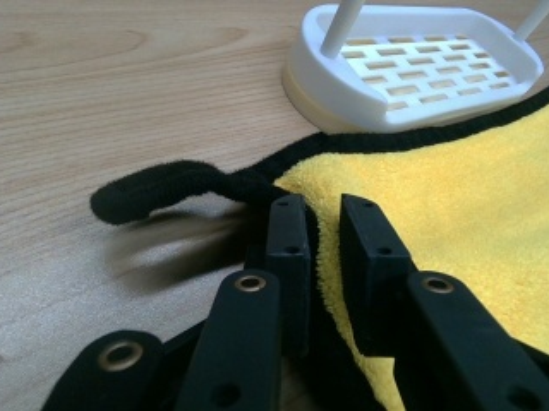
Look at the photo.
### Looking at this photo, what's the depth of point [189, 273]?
I'd estimate 0.110 m.

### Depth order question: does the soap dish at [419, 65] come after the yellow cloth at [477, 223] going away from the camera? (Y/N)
Y

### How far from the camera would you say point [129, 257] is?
It's about 0.107 m away.

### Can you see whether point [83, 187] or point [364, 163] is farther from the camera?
Probably point [364, 163].

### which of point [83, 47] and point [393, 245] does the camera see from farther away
Probably point [83, 47].

